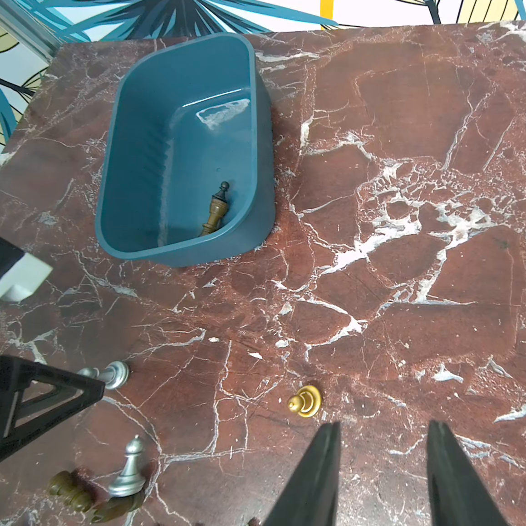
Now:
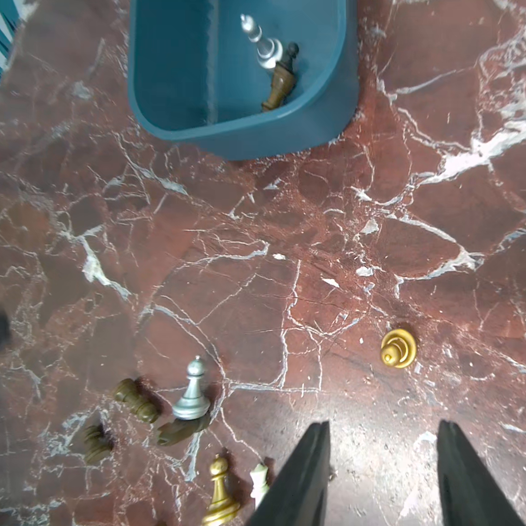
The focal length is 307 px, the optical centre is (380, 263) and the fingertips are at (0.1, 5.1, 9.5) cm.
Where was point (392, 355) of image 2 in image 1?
[300, 406]
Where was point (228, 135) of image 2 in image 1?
[173, 252]
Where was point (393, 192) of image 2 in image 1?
[302, 281]
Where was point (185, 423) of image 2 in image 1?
[120, 500]
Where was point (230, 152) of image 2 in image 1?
[177, 262]
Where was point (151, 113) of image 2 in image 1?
[113, 238]
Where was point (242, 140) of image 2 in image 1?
[184, 254]
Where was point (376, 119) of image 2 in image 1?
[289, 231]
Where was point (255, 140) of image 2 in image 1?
[195, 253]
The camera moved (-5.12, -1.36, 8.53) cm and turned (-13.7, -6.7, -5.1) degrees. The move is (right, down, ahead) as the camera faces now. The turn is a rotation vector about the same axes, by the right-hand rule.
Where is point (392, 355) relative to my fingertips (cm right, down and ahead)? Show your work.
Match in image 1: (300, 406)
Lens distortion: small
Without the rotation = (300, 406) rotated by (13.7, 6.7, 5.1) degrees = (334, 317)
Shift in x = 334 - 392 = -58 px
Pixels from centre = 334 - 380 = -46 px
Depth = (focal length * move right - pixels from centre * move ahead) / shift = (307 * (-5.12) - (-46) * 8.53) / (-58) = (-1571.84 - (-392.38)) / (-58) = -1179.46 / (-58) = 20.3 cm
Right of the camera ~ 0.8 cm
Down from the camera ~ 5.7 cm
Offset = (right, down, depth) - fingertips = (0.8, 5.7, 20.3) - (0.1, 5.1, 9.5) = (0.7, 0.6, 10.8) cm
Would the fingertips close on that exact spot? no
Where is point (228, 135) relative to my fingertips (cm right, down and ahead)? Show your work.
Match in image 1: (173, 252)
Lens distortion: small, but non-square pixels can throw off triangulation
Depth by eye ~ 19.7 cm
Right of the camera ~ -9.8 cm
Down from the camera ~ -7.7 cm
Offset = (right, down, depth) - fingertips = (-9.8, -7.7, 19.7) - (0.1, 5.1, 9.5) = (-9.9, -12.8, 10.2) cm
Would the fingertips close on that exact spot? no
